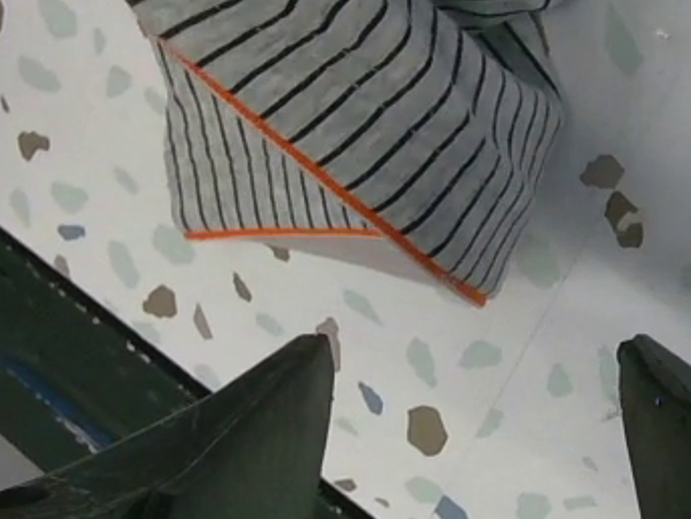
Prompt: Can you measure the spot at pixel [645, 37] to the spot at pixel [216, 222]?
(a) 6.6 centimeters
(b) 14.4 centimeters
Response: b

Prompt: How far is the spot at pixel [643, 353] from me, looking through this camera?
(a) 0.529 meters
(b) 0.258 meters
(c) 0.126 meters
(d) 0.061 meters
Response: c

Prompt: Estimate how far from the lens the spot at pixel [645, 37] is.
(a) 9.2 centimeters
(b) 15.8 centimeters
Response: b

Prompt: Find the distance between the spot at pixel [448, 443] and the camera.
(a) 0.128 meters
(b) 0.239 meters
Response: b

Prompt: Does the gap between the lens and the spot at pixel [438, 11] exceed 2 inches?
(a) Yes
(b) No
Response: a

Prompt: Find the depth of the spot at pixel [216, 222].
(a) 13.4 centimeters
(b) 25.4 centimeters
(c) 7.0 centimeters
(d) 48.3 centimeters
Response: b

